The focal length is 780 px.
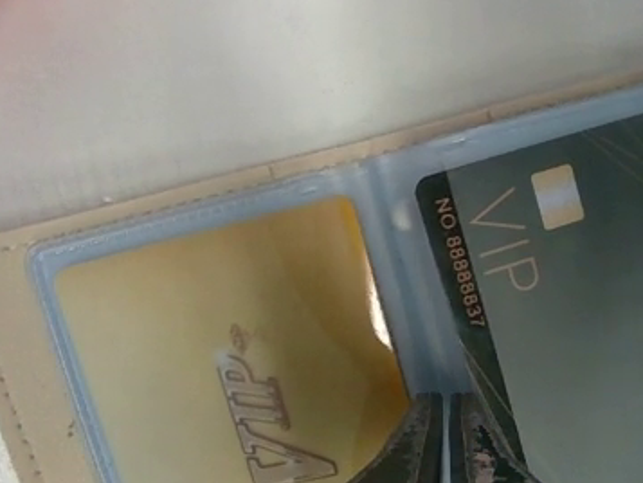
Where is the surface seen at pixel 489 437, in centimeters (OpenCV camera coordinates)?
(2.5, 2.9, 11.1)

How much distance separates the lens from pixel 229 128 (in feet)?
0.50

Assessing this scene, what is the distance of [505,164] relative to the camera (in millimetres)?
151

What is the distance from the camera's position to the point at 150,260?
0.15m

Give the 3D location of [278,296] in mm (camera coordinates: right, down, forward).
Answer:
(-8, 11, 151)

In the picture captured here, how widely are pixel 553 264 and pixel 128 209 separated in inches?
3.21

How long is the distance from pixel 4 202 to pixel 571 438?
11.6 centimetres

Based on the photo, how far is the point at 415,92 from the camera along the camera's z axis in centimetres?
15.3

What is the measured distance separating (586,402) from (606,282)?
0.03 m

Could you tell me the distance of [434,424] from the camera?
0.12m

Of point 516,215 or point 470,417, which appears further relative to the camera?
point 516,215

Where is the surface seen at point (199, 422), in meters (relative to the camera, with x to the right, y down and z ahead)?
(-0.022, 0.034, 0.150)

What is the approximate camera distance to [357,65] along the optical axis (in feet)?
0.50

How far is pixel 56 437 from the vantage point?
15.2 centimetres

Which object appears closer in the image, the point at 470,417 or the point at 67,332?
the point at 470,417

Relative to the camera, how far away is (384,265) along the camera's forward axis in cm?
15.1

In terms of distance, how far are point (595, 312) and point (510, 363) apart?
0.80 inches

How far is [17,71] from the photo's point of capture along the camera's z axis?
153mm

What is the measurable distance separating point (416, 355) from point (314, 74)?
0.187 ft
